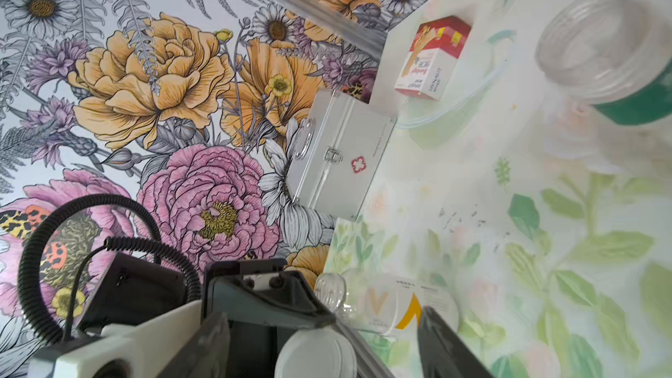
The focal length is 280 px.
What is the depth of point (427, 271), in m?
0.427
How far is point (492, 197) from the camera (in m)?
0.366
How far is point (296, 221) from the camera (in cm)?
79.4
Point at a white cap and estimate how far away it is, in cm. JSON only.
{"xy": [317, 363], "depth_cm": 13.8}
